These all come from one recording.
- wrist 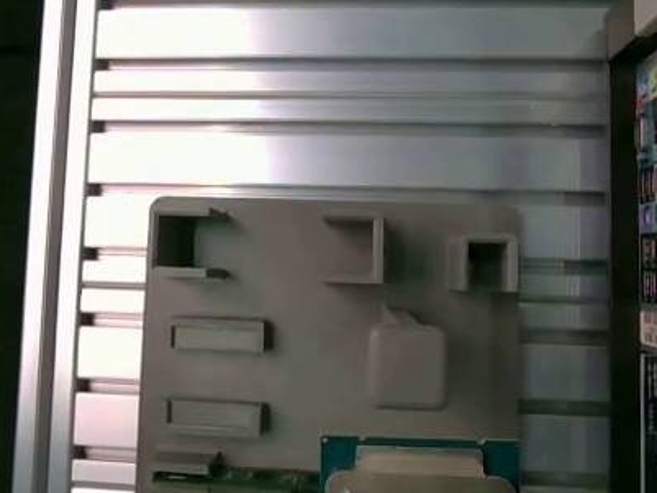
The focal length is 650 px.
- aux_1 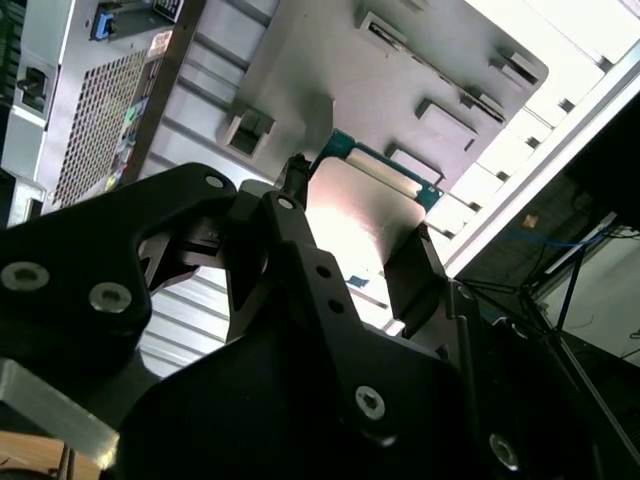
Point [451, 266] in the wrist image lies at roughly 14.3in from the camera.
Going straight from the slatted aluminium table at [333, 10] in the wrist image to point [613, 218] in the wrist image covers 8.0in.
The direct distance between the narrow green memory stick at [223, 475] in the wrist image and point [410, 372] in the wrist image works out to 6.9in.
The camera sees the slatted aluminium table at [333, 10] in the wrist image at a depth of 15.5in.
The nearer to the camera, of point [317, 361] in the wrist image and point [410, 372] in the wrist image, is point [410, 372] in the wrist image.
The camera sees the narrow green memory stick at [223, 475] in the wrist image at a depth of 14.4in.
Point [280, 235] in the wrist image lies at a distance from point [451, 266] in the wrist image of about 3.9in.
